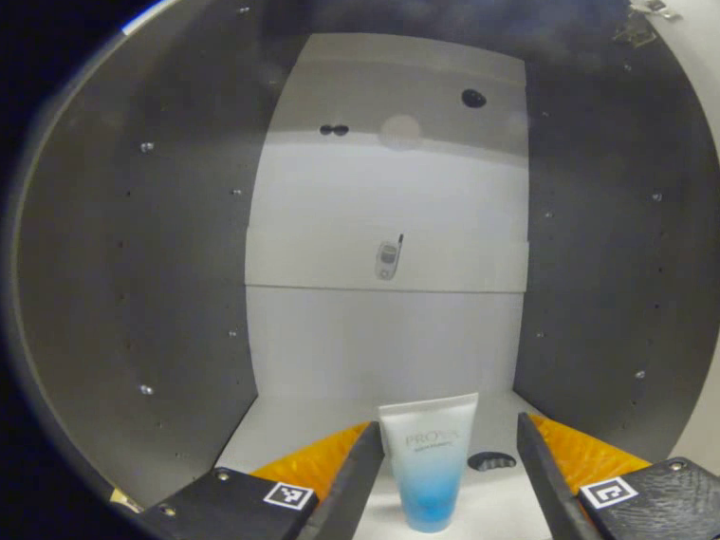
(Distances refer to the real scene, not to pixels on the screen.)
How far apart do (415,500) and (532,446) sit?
0.082 meters

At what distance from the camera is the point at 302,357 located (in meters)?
0.368

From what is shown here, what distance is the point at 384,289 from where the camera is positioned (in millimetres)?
364

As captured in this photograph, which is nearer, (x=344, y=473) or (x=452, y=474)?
(x=344, y=473)

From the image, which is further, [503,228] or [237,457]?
[503,228]

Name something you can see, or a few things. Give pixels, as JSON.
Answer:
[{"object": "pale cabinet floor", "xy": [497, 516]}]

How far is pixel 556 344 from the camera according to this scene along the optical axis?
0.279 m

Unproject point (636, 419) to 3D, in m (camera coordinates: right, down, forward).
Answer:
(0.213, 0.145, 0.138)

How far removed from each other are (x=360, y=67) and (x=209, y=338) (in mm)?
442

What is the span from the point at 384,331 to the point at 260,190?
256mm

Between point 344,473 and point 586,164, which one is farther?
point 586,164

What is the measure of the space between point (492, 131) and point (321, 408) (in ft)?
1.590

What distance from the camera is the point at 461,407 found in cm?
12.4

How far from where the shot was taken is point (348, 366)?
36.8 centimetres

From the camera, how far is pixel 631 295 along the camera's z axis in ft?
0.569

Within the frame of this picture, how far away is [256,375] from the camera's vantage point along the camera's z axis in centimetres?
37.4

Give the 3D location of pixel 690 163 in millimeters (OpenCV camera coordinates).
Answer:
(217, -92, 100)

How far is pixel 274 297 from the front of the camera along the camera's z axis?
0.366 m
